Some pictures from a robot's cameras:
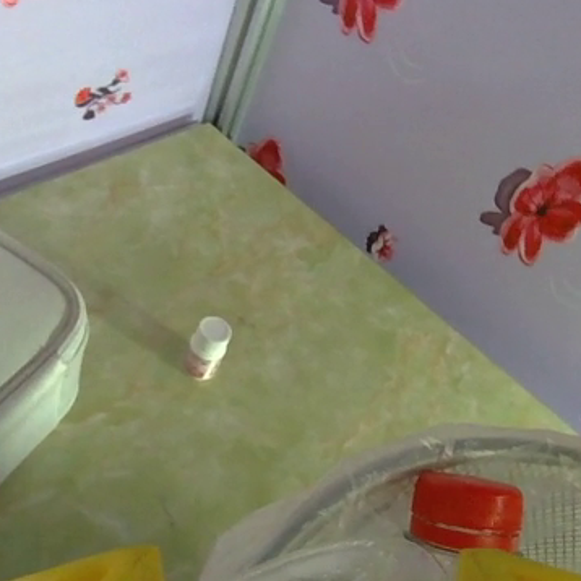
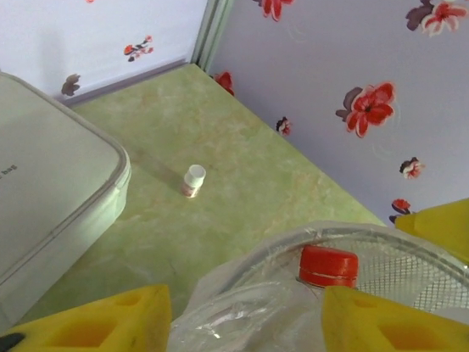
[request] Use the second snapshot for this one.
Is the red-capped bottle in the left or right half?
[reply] right
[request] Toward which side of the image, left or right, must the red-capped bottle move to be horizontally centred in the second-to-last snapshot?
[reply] left
